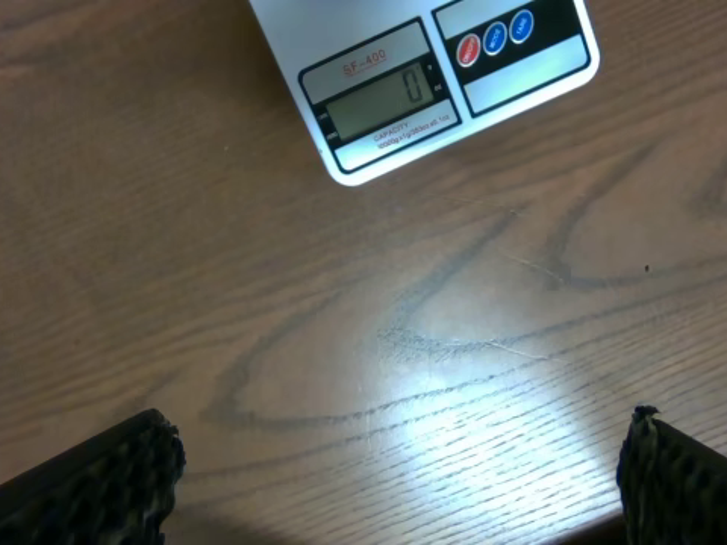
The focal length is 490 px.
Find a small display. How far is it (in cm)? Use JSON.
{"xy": [396, 96], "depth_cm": 24.7}
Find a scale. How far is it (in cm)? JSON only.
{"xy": [409, 70], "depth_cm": 24.5}
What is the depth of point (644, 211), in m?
0.273
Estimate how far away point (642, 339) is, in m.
0.282
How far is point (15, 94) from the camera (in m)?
0.262
